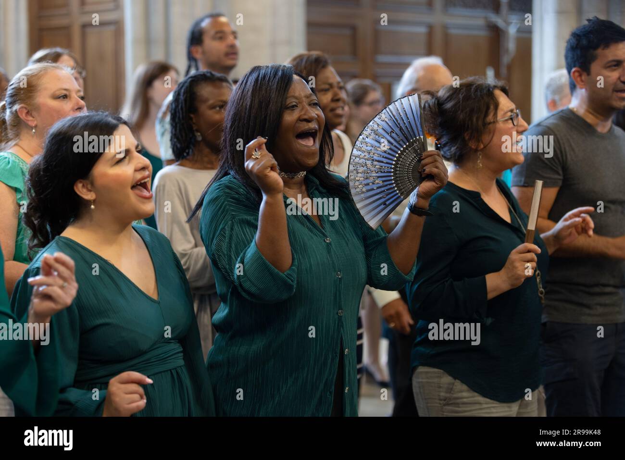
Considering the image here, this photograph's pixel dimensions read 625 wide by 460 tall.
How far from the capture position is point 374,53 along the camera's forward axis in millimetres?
7137

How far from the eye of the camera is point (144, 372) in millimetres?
1835

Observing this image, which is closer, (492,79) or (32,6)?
(492,79)

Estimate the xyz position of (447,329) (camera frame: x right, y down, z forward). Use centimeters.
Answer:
(43, 32, 238)

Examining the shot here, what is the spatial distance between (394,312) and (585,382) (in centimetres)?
80

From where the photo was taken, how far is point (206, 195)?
79.1 inches

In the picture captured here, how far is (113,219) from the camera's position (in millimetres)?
1884

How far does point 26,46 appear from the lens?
613 cm

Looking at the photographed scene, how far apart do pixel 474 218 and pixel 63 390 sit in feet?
4.37

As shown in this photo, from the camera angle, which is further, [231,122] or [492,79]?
[492,79]

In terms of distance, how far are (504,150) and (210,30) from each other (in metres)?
1.98

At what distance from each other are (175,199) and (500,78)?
572cm

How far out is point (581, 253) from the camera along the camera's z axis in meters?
2.72

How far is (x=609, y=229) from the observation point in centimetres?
276

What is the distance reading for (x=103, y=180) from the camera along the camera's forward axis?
6.13 ft

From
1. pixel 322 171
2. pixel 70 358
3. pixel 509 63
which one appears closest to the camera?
pixel 70 358

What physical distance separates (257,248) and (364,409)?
2.79 meters

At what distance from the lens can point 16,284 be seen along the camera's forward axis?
1791mm

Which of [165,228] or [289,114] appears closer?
[289,114]

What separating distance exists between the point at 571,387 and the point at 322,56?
1.69m

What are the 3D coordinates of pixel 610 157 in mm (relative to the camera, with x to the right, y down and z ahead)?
(1121, -271, 2812)

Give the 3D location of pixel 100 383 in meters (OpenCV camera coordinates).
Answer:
(-0.51, 0.37, 1.79)

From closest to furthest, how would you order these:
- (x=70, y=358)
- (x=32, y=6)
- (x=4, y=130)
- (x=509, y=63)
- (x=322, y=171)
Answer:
(x=70, y=358), (x=322, y=171), (x=4, y=130), (x=32, y=6), (x=509, y=63)
